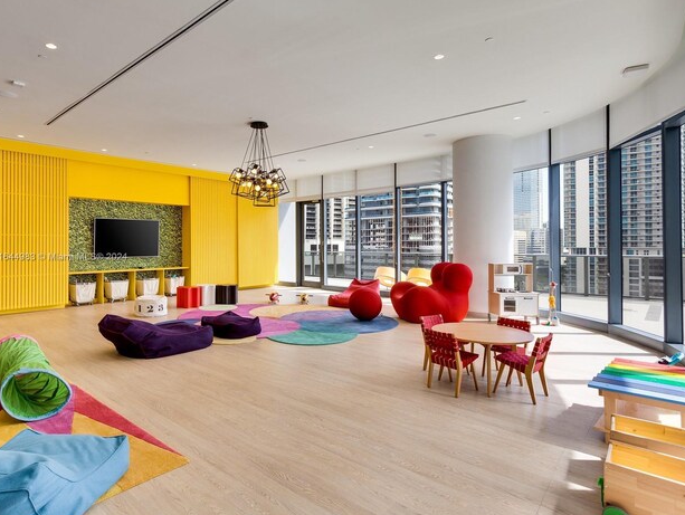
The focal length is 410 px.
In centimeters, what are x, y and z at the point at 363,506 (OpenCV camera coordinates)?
(12, 143, 236)

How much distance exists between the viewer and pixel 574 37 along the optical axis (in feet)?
14.1

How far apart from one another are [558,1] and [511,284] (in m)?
5.23

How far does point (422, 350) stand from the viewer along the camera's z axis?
5.72m

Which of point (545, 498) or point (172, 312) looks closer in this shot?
point (545, 498)

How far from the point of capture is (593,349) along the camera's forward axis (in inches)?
227

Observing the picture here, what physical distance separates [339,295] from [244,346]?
3.87 metres

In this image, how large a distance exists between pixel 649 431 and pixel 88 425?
4138mm

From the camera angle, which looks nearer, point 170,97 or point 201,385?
point 201,385

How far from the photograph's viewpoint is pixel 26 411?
3381 millimetres

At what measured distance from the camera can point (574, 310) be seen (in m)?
7.67

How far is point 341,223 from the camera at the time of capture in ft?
42.4

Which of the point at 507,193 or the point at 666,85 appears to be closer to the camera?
the point at 666,85

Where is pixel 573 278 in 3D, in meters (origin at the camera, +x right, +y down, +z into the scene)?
(4.27, 0.39, 7.60)

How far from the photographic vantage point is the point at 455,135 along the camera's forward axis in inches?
320

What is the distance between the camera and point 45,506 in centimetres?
205

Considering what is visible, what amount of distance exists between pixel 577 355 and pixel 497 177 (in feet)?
12.6

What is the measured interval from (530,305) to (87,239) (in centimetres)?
987

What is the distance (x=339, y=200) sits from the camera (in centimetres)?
1286

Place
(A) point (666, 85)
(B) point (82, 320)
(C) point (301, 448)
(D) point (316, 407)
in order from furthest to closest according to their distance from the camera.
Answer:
(B) point (82, 320) → (A) point (666, 85) → (D) point (316, 407) → (C) point (301, 448)

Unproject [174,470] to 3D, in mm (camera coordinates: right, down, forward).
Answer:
(-1106, 1407, 2711)

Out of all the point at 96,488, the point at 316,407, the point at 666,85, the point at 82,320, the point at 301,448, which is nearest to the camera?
the point at 96,488

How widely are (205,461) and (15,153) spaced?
8.79m
